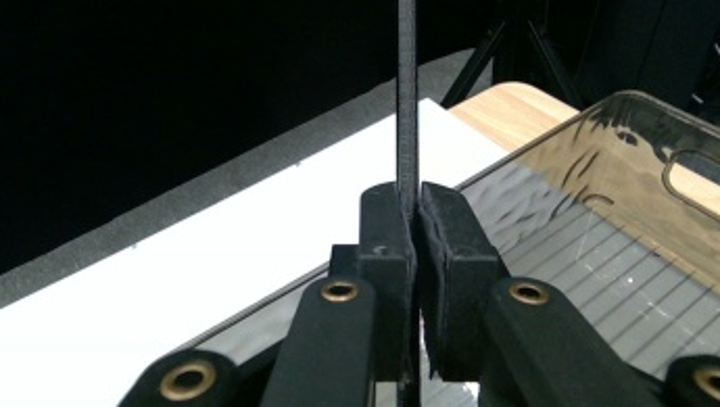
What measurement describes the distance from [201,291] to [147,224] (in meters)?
1.157

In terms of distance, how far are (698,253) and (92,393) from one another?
0.324 m

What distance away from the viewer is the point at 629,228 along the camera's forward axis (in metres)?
0.258

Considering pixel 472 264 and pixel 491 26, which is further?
pixel 491 26

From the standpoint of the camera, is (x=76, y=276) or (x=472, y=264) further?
(x=76, y=276)

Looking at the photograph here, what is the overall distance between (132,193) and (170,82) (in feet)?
1.040

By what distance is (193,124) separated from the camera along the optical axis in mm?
1168

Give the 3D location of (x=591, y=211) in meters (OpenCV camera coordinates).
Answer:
(0.139, 0.005, 0.270)

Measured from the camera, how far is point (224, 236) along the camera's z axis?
0.299 meters

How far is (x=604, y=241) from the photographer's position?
255mm

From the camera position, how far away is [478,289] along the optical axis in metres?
0.074

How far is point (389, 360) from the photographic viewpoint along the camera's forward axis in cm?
7.7

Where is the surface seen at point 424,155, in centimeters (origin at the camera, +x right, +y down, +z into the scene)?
(4.7, -3.5, 32.9)

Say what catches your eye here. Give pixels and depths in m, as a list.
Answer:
- thin black stick [405,61]: 0.108 m

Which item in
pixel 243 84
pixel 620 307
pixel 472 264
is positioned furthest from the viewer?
pixel 243 84

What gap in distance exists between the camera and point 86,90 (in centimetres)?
99.1

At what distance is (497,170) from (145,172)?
1151 mm

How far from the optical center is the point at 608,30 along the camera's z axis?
1099mm
